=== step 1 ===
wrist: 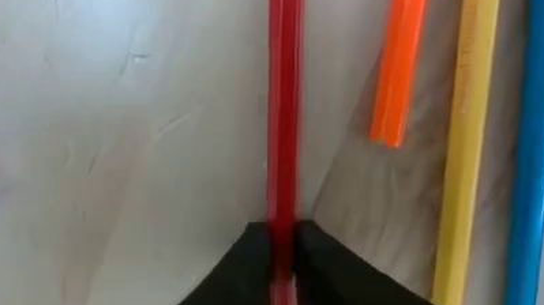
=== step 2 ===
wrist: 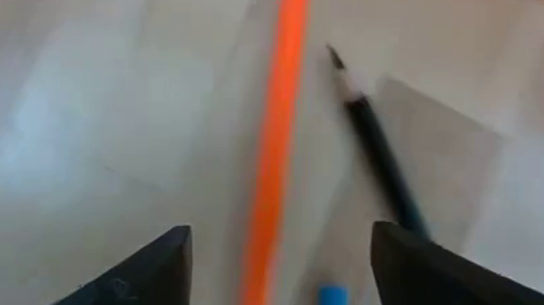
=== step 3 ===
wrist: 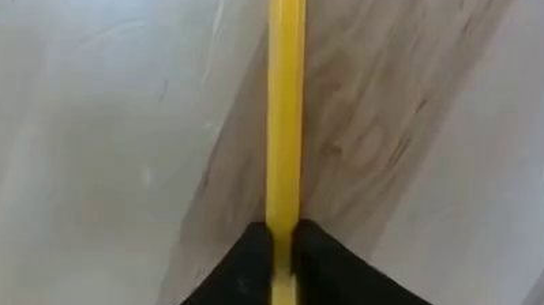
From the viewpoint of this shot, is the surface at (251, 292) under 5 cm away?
Nope
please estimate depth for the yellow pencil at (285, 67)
9.1 cm
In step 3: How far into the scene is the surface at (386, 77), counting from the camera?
9.3 cm
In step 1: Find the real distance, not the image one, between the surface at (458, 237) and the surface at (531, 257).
1.7 cm
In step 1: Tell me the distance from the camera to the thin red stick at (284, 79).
8.9 cm
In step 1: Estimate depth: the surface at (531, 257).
9.9 cm
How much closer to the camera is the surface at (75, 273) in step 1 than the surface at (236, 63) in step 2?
2.4 cm
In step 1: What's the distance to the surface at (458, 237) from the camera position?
9.7 cm
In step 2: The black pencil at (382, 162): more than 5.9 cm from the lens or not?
Yep
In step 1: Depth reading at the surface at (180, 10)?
8.4 cm
